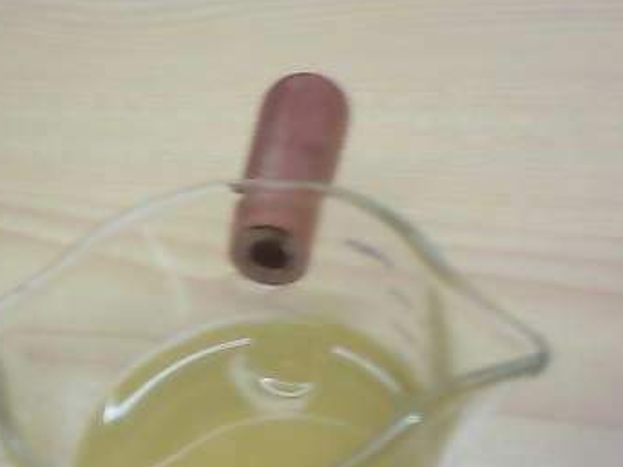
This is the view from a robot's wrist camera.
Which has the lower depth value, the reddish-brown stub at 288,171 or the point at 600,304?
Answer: the reddish-brown stub at 288,171
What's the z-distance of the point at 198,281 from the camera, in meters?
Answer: 0.193m
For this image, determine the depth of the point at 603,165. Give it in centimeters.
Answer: 20.8cm
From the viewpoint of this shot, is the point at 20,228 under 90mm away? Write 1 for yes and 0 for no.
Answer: 0
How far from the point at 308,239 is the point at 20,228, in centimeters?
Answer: 11.1cm
